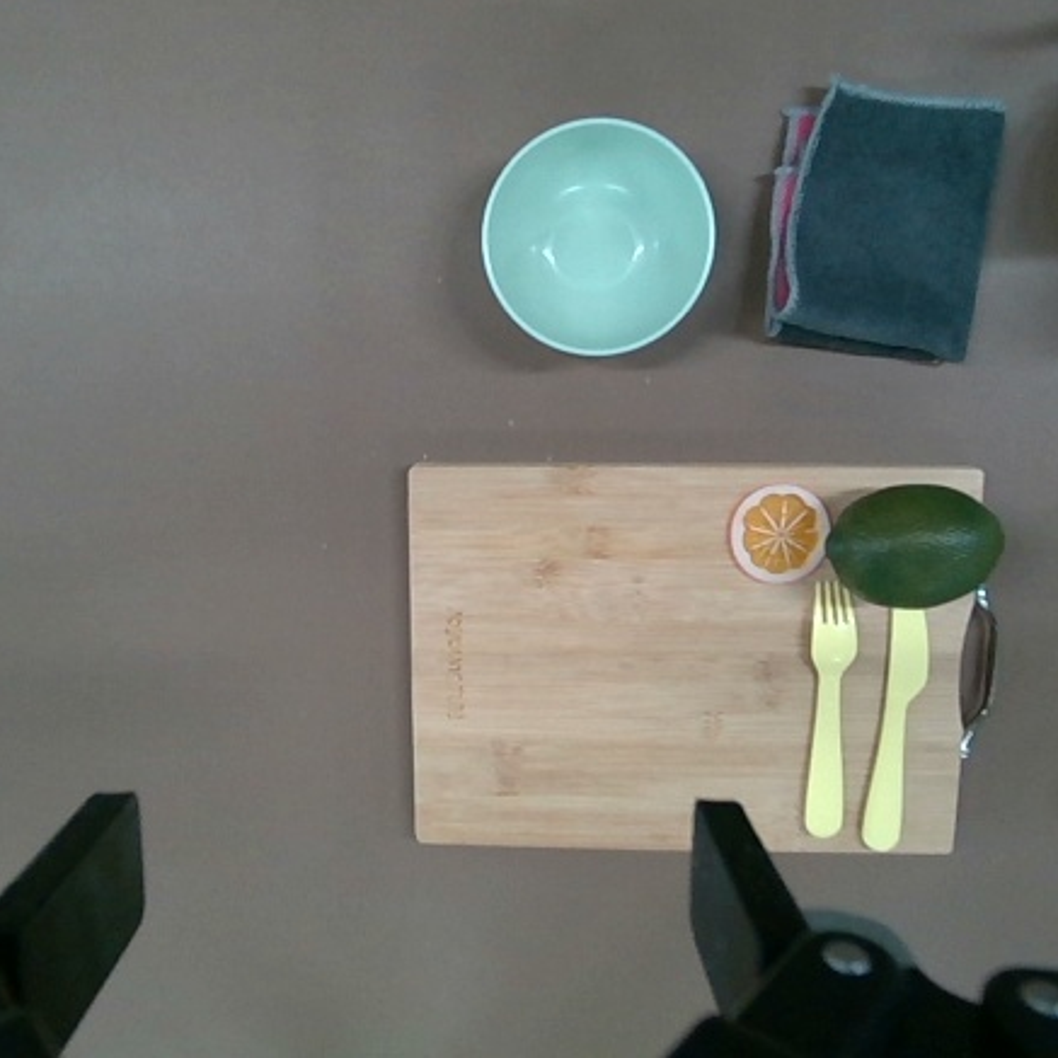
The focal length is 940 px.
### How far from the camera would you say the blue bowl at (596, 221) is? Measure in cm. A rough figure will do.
Approx. 53 centimetres

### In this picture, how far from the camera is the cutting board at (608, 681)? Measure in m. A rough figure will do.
Approx. 0.57 metres

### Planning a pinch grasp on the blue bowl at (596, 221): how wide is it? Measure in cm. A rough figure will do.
Approx. 12 centimetres

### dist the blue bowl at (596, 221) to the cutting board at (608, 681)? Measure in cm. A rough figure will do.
Approx. 27 centimetres

